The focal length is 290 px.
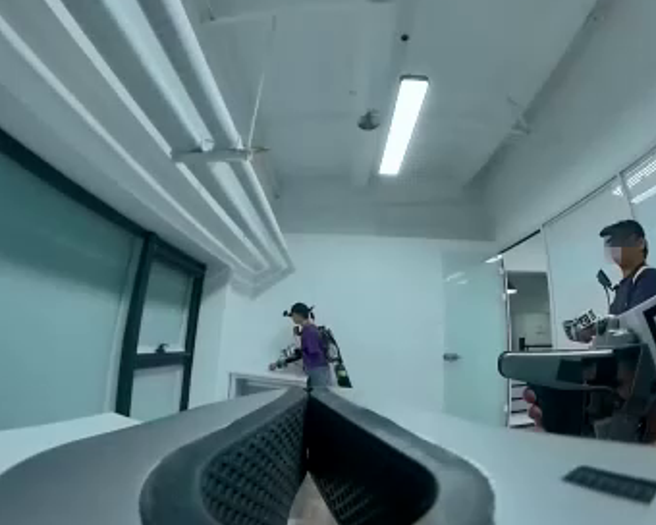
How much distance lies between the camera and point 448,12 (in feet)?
5.747

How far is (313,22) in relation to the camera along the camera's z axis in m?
1.837

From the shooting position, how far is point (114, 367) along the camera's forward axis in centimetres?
158.3

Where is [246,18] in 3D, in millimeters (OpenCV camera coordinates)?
(-534, -1656, 1550)

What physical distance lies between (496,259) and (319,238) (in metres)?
2.498

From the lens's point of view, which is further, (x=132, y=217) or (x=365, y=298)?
(x=365, y=298)

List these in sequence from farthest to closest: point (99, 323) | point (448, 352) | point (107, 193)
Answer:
point (448, 352) > point (99, 323) > point (107, 193)

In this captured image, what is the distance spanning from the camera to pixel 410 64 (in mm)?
2284

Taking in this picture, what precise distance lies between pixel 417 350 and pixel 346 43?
3.360m

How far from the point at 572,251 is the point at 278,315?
333.8 cm

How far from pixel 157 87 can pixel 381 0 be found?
168.4 centimetres

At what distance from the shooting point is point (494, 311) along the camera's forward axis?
361.2 centimetres

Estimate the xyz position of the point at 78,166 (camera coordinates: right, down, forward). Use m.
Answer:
(-1.141, -0.430, 1.022)

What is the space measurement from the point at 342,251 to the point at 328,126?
1604mm

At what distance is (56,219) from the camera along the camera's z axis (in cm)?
112.4

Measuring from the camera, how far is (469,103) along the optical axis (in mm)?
2667

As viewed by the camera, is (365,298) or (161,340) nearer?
(161,340)

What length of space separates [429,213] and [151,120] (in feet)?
12.126

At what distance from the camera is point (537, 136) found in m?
2.766

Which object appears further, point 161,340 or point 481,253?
point 481,253

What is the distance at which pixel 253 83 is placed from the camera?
2408 mm

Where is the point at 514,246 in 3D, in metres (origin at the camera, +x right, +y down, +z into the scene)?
(2.434, -0.192, 3.482)

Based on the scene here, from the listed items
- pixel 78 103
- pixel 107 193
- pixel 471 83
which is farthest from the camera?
pixel 471 83
